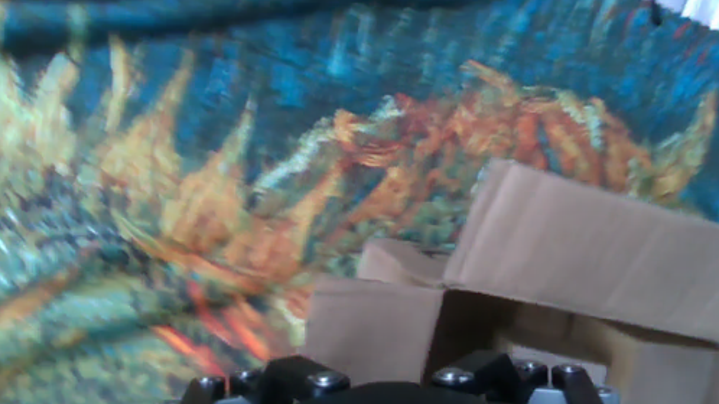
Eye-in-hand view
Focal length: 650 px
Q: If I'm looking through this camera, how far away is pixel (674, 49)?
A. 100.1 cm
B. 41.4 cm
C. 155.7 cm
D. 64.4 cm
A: B
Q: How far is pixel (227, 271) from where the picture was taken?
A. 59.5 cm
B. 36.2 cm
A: B
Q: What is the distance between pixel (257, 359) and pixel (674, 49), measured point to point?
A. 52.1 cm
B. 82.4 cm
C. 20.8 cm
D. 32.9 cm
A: D
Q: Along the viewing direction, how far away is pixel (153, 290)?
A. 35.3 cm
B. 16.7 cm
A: A
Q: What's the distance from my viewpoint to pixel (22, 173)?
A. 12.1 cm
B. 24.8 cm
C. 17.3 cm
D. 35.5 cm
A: D
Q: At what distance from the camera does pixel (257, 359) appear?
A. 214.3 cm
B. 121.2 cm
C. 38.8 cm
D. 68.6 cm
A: C
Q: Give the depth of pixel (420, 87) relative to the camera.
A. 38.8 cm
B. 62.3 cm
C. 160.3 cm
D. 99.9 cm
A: A
